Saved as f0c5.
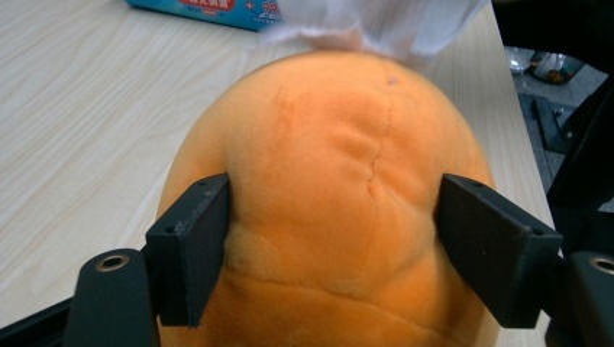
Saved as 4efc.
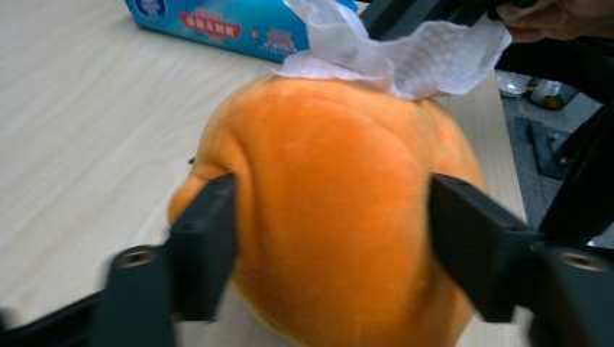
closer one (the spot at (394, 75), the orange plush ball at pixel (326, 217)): the orange plush ball at pixel (326, 217)
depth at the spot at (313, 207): 8.3 cm
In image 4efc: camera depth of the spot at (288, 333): 8.7 cm
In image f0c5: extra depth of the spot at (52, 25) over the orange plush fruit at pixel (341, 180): 19.9 cm
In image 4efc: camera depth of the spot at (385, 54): 11.4 cm
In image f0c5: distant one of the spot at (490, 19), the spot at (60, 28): the spot at (490, 19)
